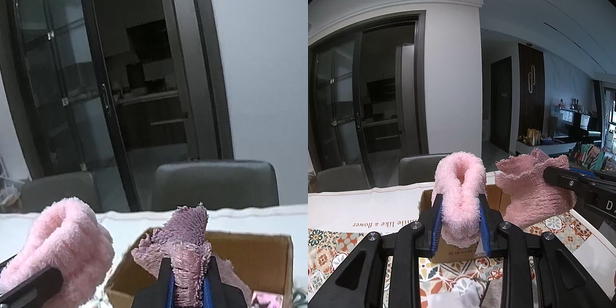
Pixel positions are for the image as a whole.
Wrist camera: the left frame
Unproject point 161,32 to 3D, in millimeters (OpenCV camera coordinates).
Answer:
(54, -1647, 3385)

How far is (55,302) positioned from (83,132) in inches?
71.28

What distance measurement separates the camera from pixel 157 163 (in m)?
3.18

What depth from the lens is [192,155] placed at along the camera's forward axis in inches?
72.81

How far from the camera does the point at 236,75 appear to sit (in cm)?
131.8

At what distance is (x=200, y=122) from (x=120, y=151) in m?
0.56

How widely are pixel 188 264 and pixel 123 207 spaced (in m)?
1.98

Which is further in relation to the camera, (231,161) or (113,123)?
(113,123)

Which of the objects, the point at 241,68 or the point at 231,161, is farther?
the point at 241,68

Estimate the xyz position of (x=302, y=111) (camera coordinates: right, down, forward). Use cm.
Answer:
(77.2, -25.1, 126.2)

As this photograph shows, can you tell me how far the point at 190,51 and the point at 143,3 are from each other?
7.494ft

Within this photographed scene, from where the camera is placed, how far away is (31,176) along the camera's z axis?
79.38 inches

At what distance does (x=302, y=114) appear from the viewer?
1.26 meters

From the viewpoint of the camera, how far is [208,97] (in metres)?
1.51

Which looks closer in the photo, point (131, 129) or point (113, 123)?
point (113, 123)

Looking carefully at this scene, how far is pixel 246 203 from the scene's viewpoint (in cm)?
69.3

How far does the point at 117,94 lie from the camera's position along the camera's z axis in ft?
13.01
